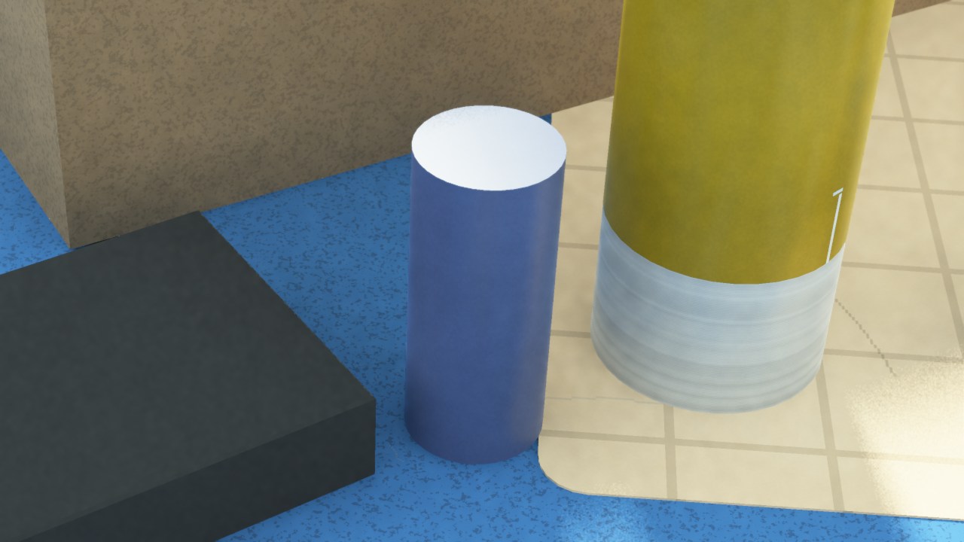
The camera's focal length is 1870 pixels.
Q1. What distance separates the point at x=235, y=458 from the camera?
a: 41 cm
b: 73 cm
c: 235 cm
d: 131 cm
A1. a

Q2. Is the point at x=931, y=387 nearer to the point the photo was taken from than the cylinder @ x=481, y=281?
a: Yes
b: No
A2. b

Q3. depth check: the point at x=620, y=145 beyond the point at x=547, y=68?
a: Yes
b: No
A3. b

Q4. Depth-wise, how much farther is the point at x=428, y=111 than the point at x=847, y=61?
a: 7 cm
b: 14 cm
A4. b

Q5. What depth does the camera see the point at x=190, y=418 at?
a: 20 cm
b: 41 cm
A5. b

Q6. For the log: distance between the cylinder @ x=481, y=281 and the point at x=190, y=418?
a: 14 cm
b: 29 cm
c: 7 cm
A6. c

